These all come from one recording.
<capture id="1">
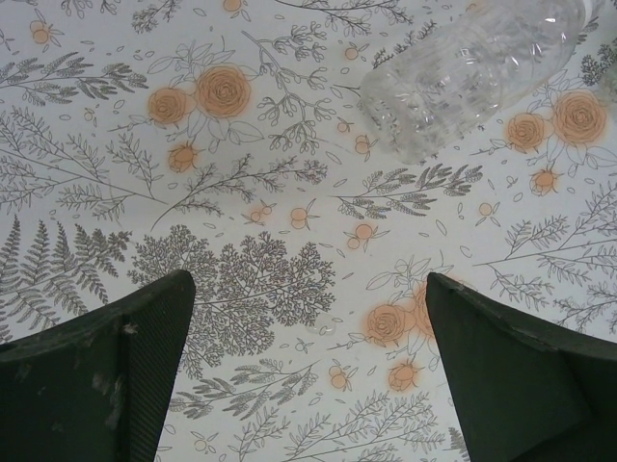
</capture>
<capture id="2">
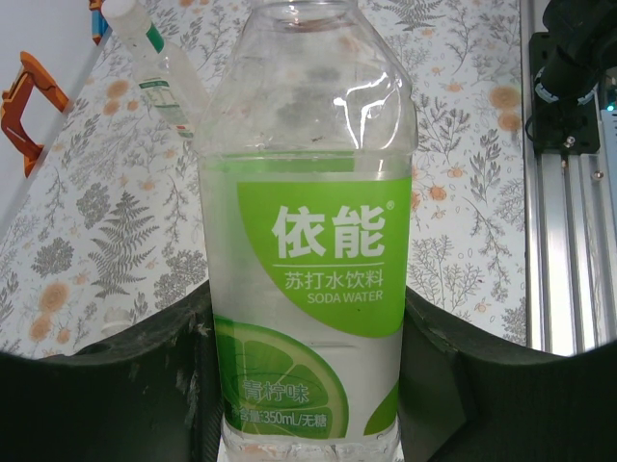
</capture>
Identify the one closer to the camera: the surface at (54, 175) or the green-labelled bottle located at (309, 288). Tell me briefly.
I'd say the green-labelled bottle located at (309, 288).
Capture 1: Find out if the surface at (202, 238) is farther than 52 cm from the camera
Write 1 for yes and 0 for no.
0
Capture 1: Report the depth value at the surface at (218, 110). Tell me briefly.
Estimated at 27.1 cm.
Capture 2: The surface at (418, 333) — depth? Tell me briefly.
The depth is 8.9 cm.
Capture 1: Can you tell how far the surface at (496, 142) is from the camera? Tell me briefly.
Approximately 27.4 cm.
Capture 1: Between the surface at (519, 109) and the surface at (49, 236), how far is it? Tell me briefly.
roughly 35.3 cm
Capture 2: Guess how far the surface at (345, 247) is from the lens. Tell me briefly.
I'd say 8.6 cm.
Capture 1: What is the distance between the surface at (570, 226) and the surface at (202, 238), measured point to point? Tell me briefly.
Somewhere around 26.6 cm.
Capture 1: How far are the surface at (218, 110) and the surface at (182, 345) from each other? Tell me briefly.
About 18.6 cm apart.
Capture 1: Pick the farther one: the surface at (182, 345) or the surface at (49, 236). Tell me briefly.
I'd go with the surface at (49, 236).
